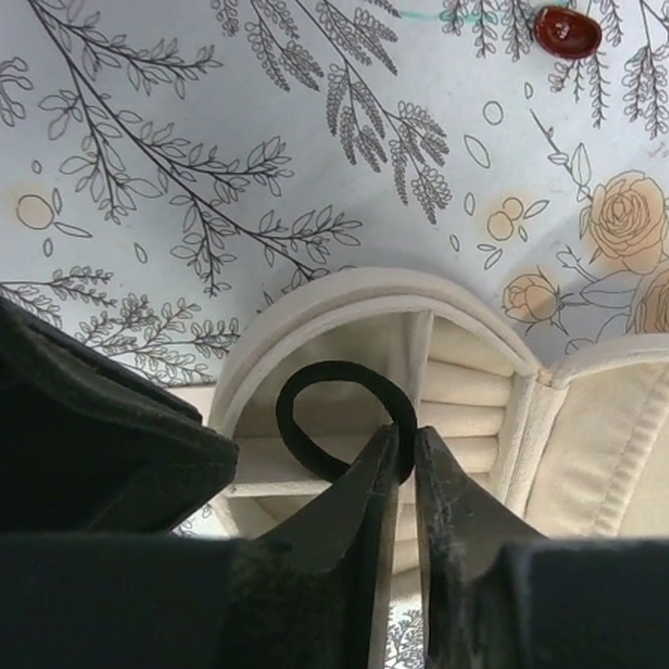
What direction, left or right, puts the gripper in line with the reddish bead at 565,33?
right
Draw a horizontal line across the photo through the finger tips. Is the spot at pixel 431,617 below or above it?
below
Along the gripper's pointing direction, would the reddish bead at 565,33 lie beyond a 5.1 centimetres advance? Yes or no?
yes
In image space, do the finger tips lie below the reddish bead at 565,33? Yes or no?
yes
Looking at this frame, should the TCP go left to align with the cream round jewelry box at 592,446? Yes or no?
no
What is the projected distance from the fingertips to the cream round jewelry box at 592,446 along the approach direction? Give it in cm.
0.9
